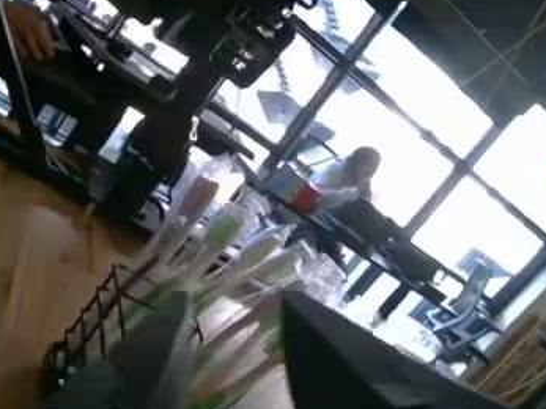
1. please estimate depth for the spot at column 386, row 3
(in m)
roughly 4.00 metres
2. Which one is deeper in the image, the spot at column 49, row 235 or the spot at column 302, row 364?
the spot at column 49, row 235
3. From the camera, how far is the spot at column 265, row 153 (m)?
roughly 4.03 metres
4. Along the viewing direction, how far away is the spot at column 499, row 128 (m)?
roughly 4.43 metres
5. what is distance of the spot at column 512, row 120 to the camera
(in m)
roughly 4.45 metres
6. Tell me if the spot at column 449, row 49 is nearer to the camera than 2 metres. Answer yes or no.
no
